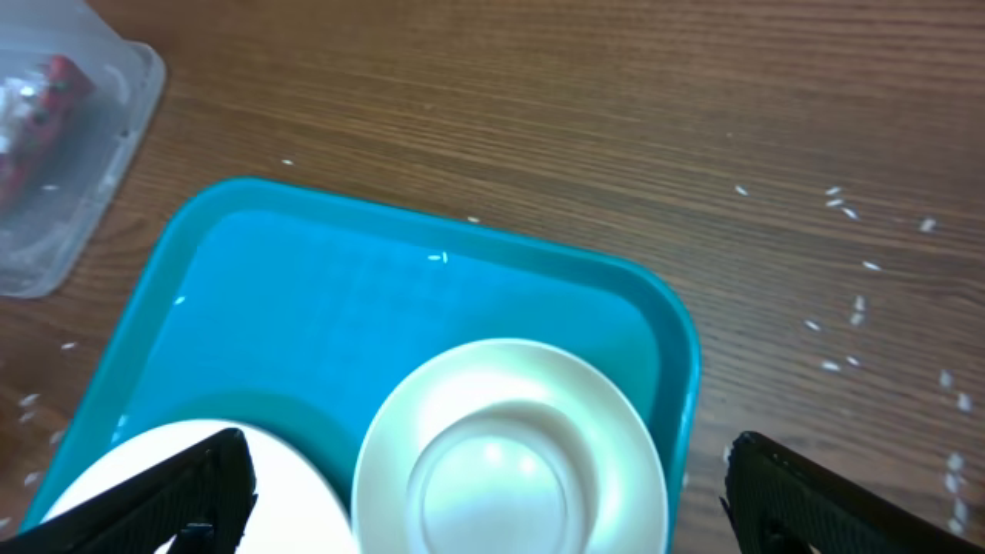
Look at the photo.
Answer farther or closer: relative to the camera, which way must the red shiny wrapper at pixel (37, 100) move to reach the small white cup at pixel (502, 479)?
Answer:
Closer.
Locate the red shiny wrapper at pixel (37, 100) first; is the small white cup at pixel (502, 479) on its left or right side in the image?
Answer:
Right.
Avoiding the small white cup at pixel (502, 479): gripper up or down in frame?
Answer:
Up.
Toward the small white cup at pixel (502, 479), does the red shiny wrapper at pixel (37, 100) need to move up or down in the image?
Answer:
Down.
